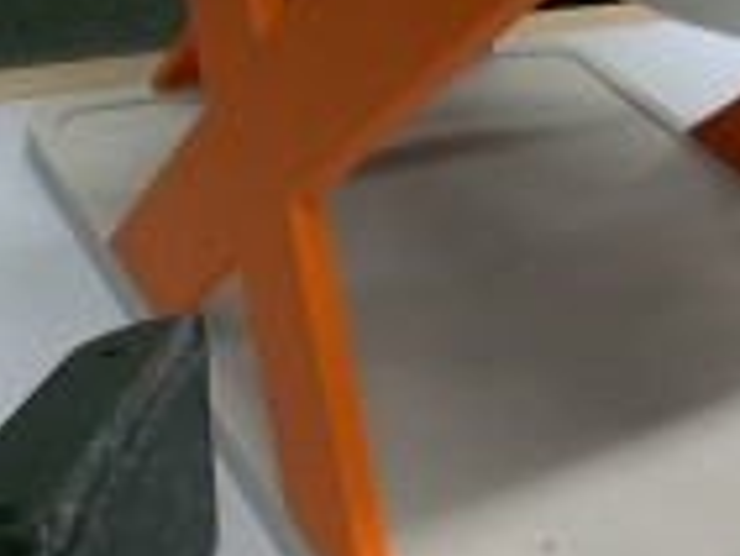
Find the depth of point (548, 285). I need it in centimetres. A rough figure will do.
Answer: 35
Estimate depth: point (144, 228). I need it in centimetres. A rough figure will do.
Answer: 30
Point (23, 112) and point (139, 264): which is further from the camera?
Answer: point (23, 112)
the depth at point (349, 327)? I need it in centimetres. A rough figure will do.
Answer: 32
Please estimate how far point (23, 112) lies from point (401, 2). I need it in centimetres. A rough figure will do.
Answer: 25
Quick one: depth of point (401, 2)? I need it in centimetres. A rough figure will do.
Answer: 18
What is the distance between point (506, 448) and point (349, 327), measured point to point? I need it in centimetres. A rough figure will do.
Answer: 6
